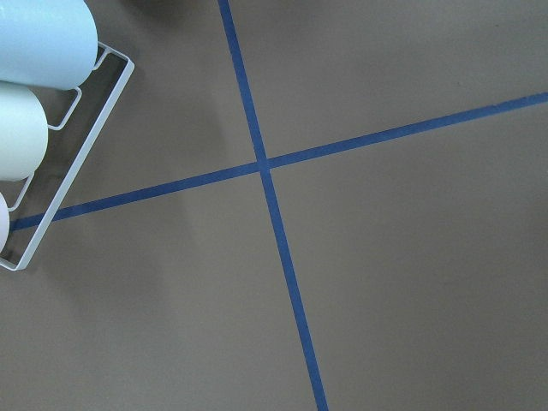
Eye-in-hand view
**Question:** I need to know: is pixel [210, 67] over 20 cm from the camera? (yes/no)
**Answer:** yes

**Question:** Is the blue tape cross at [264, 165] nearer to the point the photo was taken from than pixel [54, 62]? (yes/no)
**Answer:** no

